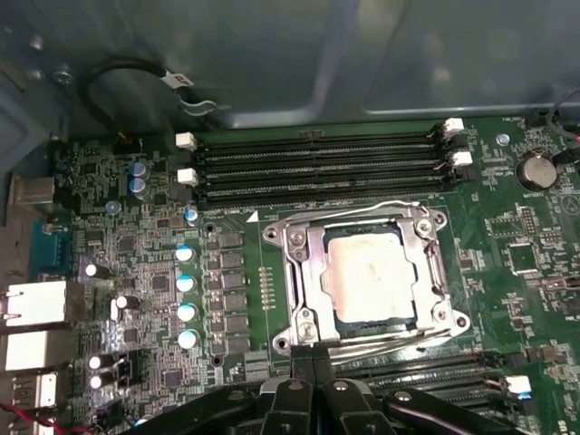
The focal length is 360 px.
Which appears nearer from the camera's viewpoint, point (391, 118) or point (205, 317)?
point (205, 317)

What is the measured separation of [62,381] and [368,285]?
147mm

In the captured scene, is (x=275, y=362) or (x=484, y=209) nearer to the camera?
(x=275, y=362)

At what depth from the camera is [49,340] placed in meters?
0.15

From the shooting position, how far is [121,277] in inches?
7.07

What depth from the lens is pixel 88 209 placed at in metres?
0.19

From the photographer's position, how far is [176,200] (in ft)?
0.63

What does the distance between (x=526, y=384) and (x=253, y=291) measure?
0.443 ft

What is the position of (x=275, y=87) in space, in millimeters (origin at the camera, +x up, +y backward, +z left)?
(67, -180, 7)

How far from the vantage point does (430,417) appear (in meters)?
0.10

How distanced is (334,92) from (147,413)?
0.592 feet

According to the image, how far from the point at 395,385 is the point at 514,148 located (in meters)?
0.16

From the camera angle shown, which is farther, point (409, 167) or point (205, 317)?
point (409, 167)

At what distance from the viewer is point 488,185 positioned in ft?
0.69

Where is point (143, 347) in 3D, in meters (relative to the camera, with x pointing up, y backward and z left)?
(-0.061, -0.172, 0.070)

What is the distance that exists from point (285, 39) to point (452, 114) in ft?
0.40

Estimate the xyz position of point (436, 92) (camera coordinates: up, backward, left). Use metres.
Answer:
(0.070, -0.195, -0.081)

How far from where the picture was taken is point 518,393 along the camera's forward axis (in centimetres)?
16.5

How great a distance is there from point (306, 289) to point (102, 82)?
0.13 metres

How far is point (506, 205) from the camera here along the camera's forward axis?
0.21 metres

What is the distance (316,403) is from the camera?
10.8 centimetres
